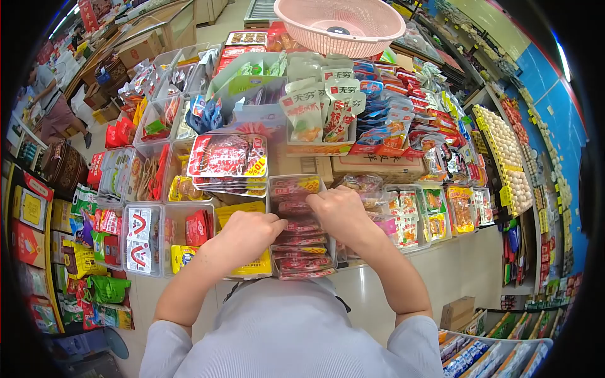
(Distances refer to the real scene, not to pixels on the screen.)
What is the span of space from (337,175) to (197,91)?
0.550m

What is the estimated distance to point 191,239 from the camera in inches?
18.56

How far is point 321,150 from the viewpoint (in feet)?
1.322

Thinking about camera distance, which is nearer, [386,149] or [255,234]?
[255,234]

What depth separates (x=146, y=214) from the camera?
409mm

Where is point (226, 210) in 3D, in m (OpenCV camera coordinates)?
(-0.166, 0.044, 0.423)

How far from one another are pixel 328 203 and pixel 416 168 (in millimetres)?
331

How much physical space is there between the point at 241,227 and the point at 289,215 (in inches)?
7.01

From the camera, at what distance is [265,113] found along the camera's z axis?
0.326 meters

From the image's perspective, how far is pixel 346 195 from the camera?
0.300 m

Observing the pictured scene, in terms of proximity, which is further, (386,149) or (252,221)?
(386,149)

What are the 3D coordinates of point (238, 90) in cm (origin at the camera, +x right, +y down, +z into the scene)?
(-12.6, -21.1, 35.3)

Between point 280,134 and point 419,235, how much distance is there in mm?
506

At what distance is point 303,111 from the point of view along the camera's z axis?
0.322 meters

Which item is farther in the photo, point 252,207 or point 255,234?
point 252,207

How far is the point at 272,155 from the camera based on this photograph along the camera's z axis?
42.1cm

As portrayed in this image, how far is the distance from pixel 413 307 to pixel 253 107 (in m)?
0.463

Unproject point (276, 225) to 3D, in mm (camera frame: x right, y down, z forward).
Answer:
(-36, 54, 305)

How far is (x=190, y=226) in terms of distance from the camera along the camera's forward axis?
0.471 meters

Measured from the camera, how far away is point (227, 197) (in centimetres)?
49.2

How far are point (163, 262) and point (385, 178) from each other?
0.631 m
